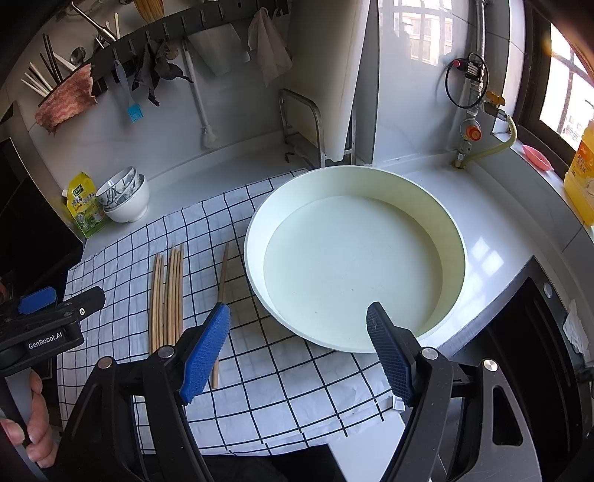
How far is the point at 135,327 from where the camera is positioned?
29.8cm

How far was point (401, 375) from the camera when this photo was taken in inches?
2.66

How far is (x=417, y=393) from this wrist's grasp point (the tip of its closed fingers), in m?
0.082

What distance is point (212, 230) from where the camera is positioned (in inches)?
15.92

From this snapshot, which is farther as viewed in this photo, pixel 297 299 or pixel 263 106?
pixel 263 106

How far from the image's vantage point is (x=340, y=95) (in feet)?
0.954

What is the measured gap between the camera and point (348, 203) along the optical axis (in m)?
0.376

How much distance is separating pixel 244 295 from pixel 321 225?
0.518 feet

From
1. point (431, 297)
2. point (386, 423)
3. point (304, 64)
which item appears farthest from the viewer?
point (304, 64)

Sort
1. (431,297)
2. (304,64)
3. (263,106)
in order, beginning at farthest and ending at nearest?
(263,106) → (304,64) → (431,297)

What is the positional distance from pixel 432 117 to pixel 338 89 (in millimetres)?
243

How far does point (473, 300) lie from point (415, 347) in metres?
0.303

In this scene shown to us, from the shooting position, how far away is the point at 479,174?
0.420 meters

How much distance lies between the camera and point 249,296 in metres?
0.322

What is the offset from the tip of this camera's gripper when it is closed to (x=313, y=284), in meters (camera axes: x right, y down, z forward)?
(0.019, 0.005, 0.166)

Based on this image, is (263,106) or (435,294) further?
(263,106)

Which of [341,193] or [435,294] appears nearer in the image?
[435,294]

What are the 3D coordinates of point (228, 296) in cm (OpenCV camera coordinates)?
(-10.3, 6.6, 32.3)

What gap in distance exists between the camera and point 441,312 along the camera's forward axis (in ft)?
0.724

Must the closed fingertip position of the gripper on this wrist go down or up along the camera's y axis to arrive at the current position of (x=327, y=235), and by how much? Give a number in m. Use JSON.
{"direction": "up", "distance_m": 0.062}

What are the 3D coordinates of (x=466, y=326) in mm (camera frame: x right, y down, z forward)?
(244, 108, 251)

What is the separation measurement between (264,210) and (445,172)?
457 millimetres

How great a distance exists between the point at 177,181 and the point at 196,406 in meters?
0.534

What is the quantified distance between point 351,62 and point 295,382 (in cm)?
44.2

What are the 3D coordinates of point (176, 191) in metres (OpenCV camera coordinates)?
(-0.309, -0.154, 0.506)

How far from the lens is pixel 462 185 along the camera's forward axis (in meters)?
0.425

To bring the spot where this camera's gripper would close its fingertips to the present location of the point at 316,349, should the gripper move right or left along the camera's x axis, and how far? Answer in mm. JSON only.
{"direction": "right", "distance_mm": 21}
